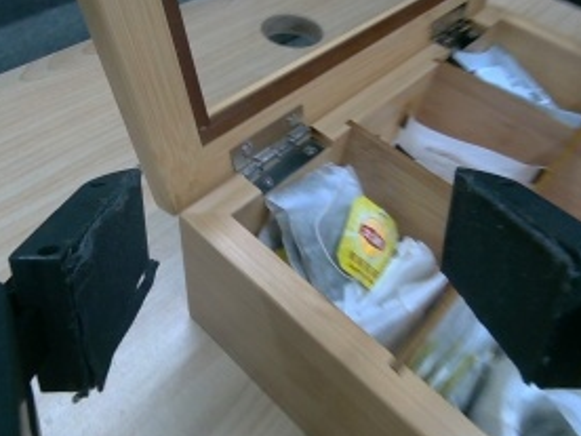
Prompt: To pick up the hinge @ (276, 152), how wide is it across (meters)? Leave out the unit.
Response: 0.019

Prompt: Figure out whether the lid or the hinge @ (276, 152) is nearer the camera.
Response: hinge

